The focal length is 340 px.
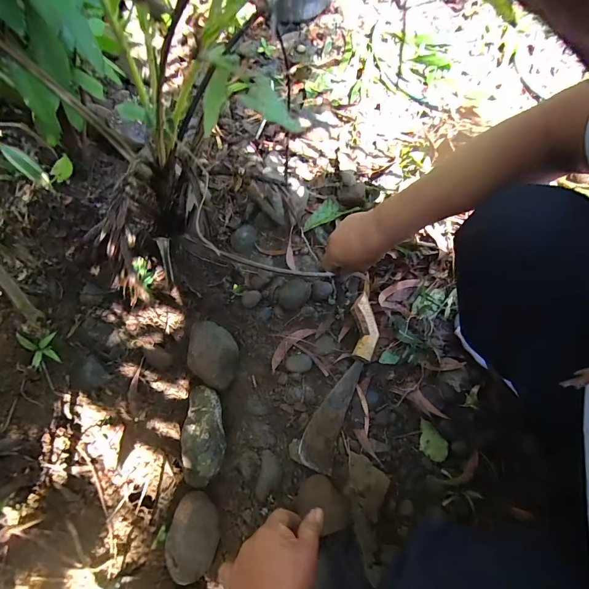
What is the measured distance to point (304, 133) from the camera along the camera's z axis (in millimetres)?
771

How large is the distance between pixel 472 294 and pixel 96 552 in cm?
60.1

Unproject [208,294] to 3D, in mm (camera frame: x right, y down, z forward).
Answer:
(-161, 1, 646)

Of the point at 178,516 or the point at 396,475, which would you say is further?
the point at 396,475

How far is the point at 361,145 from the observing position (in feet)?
2.63

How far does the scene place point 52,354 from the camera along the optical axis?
0.50 m

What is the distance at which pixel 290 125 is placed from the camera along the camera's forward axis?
29.76 inches

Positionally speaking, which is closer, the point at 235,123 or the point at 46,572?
the point at 46,572

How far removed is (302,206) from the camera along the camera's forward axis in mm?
660

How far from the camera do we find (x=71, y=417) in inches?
19.69

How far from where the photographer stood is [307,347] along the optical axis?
1.967 feet

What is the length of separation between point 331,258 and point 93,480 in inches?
17.45

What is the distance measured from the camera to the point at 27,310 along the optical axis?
17.39 inches

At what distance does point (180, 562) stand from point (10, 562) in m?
0.18

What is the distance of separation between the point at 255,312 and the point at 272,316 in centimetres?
3.2

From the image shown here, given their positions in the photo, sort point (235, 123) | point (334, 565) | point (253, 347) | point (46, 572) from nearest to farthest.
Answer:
1. point (46, 572)
2. point (334, 565)
3. point (253, 347)
4. point (235, 123)

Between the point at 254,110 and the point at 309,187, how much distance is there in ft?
0.88

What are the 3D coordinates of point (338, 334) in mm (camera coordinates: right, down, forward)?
(80, 72, 629)

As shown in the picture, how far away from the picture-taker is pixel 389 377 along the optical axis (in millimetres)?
589

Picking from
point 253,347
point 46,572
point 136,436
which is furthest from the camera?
point 253,347

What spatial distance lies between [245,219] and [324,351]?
1.027ft

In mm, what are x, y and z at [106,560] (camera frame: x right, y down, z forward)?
(-229, 324, 420)
